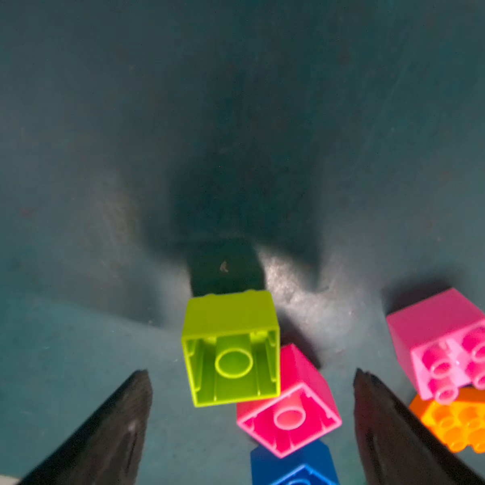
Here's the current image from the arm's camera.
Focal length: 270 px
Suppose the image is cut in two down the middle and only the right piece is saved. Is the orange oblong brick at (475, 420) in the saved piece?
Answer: yes
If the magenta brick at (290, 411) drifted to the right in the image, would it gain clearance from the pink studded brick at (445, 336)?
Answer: no
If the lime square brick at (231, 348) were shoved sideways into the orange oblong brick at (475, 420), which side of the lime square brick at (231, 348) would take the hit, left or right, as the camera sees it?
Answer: right
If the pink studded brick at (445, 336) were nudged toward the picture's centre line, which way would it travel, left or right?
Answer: left
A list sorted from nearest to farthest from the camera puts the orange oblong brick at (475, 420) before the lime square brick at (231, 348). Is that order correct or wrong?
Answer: wrong
